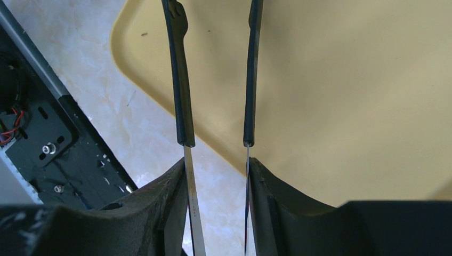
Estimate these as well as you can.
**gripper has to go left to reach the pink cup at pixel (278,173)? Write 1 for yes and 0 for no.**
Not in frame

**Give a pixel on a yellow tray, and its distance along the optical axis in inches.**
(346,106), 7.4 inches

